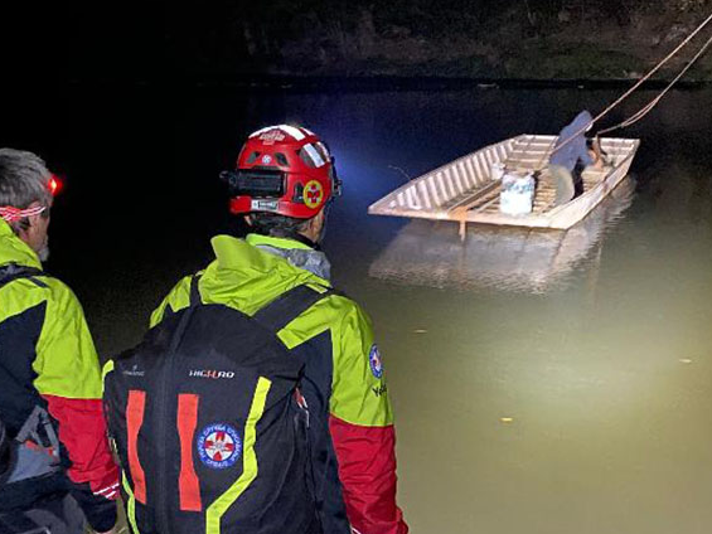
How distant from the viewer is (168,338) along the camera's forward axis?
2009mm

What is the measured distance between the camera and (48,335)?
2360mm

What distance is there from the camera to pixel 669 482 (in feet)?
18.3

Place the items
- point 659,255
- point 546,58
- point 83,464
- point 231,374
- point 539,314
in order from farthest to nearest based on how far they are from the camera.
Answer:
point 546,58 → point 659,255 → point 539,314 → point 83,464 → point 231,374

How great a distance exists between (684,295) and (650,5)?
22.6m

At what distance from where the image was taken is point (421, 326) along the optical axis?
8.07m

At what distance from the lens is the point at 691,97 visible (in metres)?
22.8

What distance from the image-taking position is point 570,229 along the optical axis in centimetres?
1106

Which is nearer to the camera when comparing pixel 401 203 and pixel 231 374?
pixel 231 374

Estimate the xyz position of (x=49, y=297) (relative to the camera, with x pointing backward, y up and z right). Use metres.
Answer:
(-2.36, -0.08, -0.79)

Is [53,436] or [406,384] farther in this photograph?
[406,384]

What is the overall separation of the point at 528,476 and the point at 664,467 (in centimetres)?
84

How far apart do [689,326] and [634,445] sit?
90.9 inches

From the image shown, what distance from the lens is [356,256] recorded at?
10.3m

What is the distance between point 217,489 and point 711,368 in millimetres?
5946

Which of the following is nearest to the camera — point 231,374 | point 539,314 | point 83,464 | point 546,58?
point 231,374

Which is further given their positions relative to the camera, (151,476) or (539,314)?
(539,314)

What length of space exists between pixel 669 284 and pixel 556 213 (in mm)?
1444

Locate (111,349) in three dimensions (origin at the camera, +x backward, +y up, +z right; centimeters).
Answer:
(-773, -69, -205)

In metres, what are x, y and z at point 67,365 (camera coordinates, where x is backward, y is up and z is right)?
(-2.38, -0.26, -0.75)

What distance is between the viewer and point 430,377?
703 cm

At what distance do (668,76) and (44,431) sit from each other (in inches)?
1040

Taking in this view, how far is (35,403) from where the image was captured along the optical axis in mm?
2458
